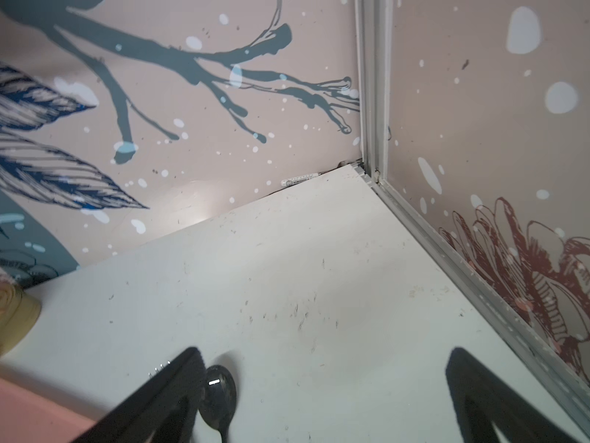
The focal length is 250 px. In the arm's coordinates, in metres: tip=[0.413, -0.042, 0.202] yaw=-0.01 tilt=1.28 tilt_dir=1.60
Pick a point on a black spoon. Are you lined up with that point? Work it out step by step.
Black spoon: at (219, 387)
Spot straight below the gripper: (349, 442)
Offset right in the image: about -0.132 m
Offset up in the image: about 0.040 m
Image right, in the arm's axes = (cos(yaw), sin(yaw)) = (cos(-0.01), sin(-0.01)) = (1.000, -0.010)
Image up, in the arm's axes = (-sin(yaw), cos(yaw)) = (0.010, 1.000)
Move = offset right * image right + offset up * image up = -0.132 * (1.000, -0.010) + 0.040 * (0.010, 1.000) = (-0.132, 0.041) m
Target = tip + move = (0.413, -0.042) + (-0.132, 0.041) = (0.281, -0.001) m
Length of the move = sqrt((-0.132)^2 + 0.041^2) = 0.138 m
Lined up (within 0.02 m)? 0.138 >= 0.02, so no
